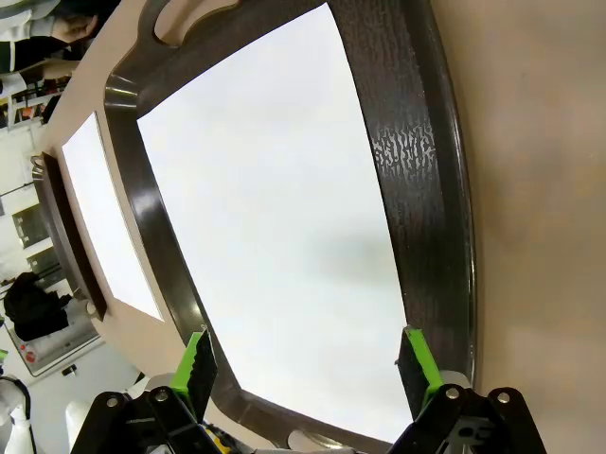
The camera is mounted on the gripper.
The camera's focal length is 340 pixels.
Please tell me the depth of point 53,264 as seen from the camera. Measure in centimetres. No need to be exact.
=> 336 cm
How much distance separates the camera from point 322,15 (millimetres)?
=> 140 mm
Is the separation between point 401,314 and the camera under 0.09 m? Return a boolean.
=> False
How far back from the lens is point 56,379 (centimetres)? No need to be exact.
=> 327 cm
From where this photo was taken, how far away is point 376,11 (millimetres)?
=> 124 mm
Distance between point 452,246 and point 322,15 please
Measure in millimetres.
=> 126 mm
